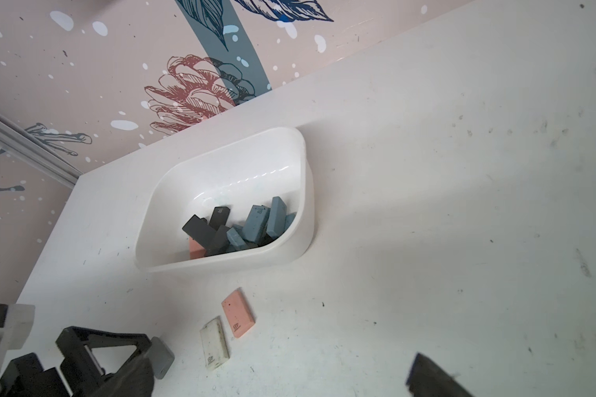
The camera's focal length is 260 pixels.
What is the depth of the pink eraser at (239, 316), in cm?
29.2
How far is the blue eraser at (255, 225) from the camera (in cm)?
30.8
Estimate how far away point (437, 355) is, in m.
0.213
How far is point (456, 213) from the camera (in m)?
0.255
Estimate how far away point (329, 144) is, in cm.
37.0
